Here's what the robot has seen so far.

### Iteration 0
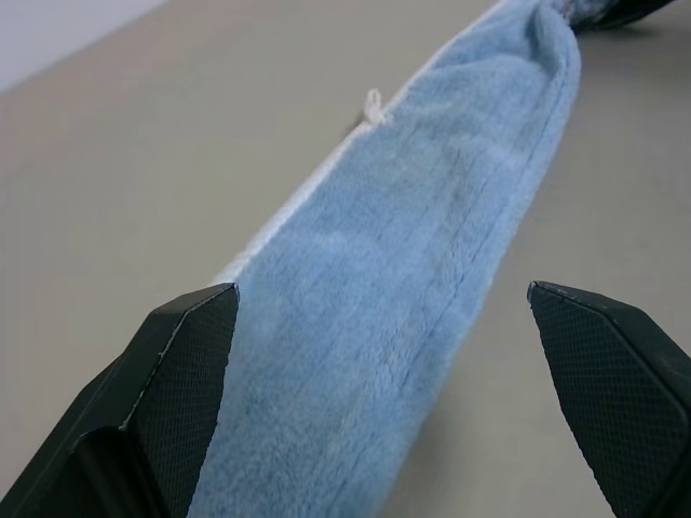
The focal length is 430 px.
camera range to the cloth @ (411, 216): 7.5 inches.
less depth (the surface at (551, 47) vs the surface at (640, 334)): The surface at (640, 334).

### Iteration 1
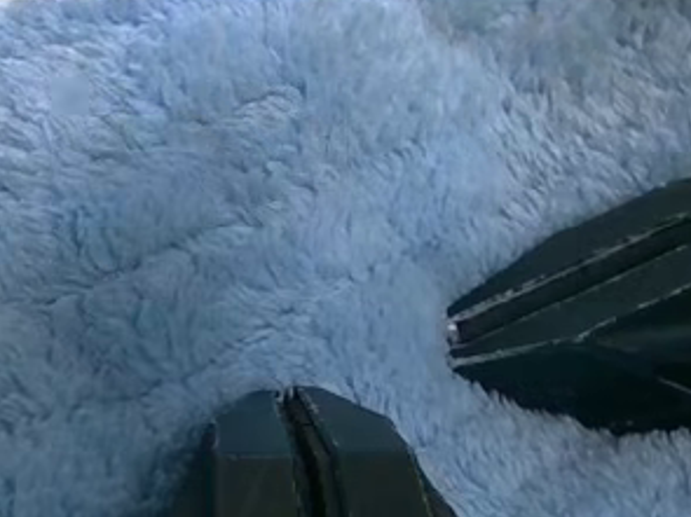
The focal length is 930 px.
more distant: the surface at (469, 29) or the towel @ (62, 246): The surface at (469, 29).
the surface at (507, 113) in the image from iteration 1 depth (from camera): 5.2 inches.
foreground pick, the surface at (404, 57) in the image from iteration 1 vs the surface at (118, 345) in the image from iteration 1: The surface at (118, 345) in the image from iteration 1.
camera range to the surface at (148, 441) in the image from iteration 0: 2.4 inches.
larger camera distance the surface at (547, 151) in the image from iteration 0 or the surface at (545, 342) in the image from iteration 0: The surface at (547, 151) in the image from iteration 0.
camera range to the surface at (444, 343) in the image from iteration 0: 6.0 inches.
